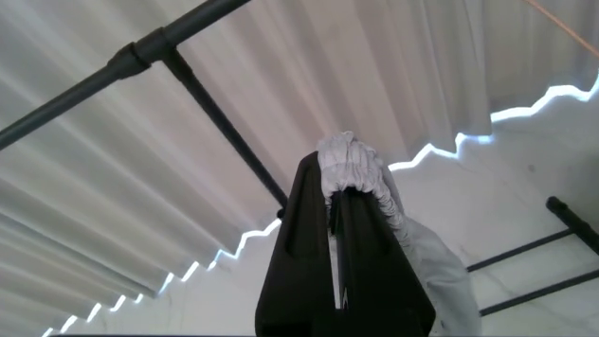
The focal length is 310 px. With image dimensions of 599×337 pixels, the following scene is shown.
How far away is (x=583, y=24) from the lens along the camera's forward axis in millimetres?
1150

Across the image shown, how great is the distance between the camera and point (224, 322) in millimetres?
1404

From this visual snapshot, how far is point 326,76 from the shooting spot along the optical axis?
45.07 inches

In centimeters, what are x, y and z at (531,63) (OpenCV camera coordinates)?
(94.1, -42.6, 123.6)

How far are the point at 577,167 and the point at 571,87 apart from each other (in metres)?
0.429

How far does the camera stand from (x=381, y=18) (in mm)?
1038

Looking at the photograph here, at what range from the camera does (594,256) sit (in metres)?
0.953

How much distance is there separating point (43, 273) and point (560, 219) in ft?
7.380

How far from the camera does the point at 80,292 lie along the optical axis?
1646 millimetres

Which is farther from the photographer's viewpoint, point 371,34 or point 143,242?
point 143,242

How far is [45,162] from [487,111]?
1.777 m

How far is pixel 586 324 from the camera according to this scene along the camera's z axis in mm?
865

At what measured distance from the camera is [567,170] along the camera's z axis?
1150 millimetres

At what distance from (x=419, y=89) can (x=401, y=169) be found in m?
0.422

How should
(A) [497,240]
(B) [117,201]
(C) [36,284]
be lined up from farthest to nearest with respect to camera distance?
1. (C) [36,284]
2. (B) [117,201]
3. (A) [497,240]

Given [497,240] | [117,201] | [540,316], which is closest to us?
[540,316]

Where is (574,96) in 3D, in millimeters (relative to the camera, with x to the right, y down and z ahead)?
(1208, -318, 1337)

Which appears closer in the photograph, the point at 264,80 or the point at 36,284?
the point at 264,80

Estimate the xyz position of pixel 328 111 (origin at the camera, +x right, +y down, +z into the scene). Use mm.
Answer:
(116, -231, 1232)

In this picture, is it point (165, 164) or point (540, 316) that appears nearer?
point (540, 316)

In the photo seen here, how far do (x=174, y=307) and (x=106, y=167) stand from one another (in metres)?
0.838

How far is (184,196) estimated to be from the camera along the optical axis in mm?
1387

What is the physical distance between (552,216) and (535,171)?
20.6 cm
